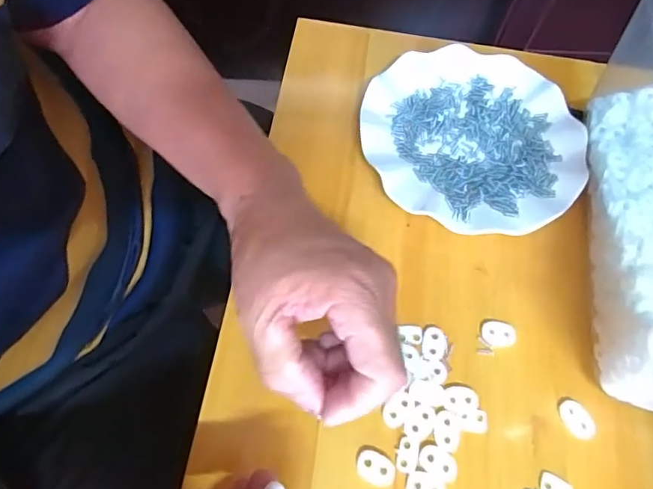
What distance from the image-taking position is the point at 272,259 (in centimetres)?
25.2

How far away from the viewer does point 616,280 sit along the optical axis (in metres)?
0.332

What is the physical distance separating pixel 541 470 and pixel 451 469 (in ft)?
0.191

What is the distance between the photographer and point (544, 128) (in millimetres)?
425

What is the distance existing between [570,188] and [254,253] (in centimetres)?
26.9

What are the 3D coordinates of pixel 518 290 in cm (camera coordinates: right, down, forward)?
(14.2, 3.1, 38.3)

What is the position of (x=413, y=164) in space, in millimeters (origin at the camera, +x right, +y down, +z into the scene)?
(72, -68, 407)

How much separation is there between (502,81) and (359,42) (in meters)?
0.136

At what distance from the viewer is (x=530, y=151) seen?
418 millimetres

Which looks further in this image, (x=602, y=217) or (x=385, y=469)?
(x=602, y=217)

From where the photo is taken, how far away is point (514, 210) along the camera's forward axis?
1.277ft

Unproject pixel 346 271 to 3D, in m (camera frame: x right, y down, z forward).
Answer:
(0.009, 0.011, 0.241)

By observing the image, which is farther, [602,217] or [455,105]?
[455,105]

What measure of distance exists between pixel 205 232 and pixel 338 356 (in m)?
0.243

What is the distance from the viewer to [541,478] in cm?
33.3

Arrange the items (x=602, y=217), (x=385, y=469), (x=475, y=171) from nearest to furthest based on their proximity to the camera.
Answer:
(x=385, y=469) < (x=602, y=217) < (x=475, y=171)

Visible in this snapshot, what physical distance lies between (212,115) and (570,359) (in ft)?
0.970

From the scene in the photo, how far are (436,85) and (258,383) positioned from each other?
29.3cm

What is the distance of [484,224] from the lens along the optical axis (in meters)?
0.375

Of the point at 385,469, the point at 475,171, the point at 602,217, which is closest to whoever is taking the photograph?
the point at 385,469

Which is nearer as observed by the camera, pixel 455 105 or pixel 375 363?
pixel 375 363

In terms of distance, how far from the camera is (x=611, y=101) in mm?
418

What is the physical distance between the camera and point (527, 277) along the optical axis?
0.387m
